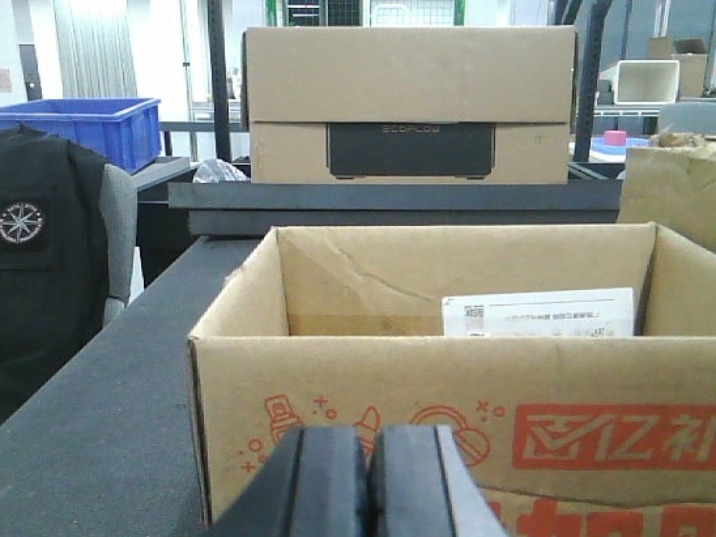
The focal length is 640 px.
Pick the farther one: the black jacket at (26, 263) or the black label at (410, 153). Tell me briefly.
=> Farther: the black jacket
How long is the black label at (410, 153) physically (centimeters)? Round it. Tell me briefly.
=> Best guess, 25 cm.
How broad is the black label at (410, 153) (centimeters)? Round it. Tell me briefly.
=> About 8 cm, judging by the image.
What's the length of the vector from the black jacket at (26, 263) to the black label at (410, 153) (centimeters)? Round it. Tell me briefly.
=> About 68 cm, straight-line.
